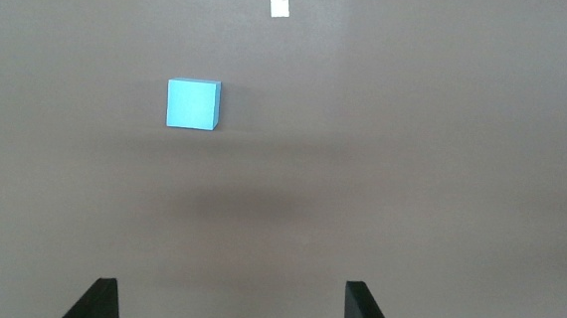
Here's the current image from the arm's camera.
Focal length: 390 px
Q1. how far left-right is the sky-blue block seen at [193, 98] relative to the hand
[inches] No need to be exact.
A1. left 3 in

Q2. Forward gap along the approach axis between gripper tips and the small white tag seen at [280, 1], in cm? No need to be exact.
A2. ~38 cm

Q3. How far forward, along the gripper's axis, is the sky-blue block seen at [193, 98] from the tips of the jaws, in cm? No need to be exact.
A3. ~33 cm

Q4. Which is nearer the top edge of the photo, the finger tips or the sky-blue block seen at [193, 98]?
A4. the sky-blue block seen at [193, 98]

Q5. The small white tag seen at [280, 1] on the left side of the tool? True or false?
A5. false

